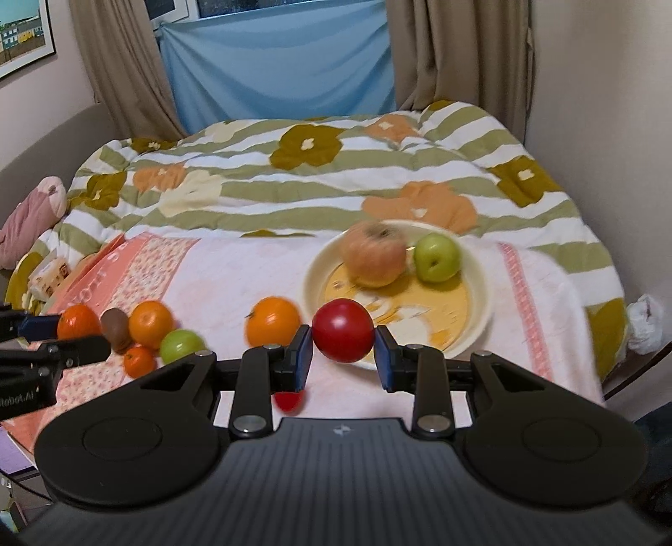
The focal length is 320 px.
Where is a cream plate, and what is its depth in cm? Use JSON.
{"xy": [446, 317], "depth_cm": 30.7}
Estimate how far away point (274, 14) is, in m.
1.110
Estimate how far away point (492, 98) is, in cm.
116.5
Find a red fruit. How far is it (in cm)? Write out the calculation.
Pixel: (344, 334)
Opposite edges: (343, 298), (343, 362)
Span in the image = 362 - 298 = 64 px
Actual span ~ 2.8 cm
Distance = focal length * actual span / span in the image = 320 * 2.8 / 64 = 14.0 cm
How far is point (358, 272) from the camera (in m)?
0.318
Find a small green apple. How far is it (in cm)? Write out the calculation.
Pixel: (437, 256)
Opposite edges: (437, 233), (437, 282)
Span in the image = 282 - 233 = 49 px
Actual span ~ 5.3 cm
Distance = focal length * actual span / span in the image = 320 * 5.3 / 49 = 34.6 cm
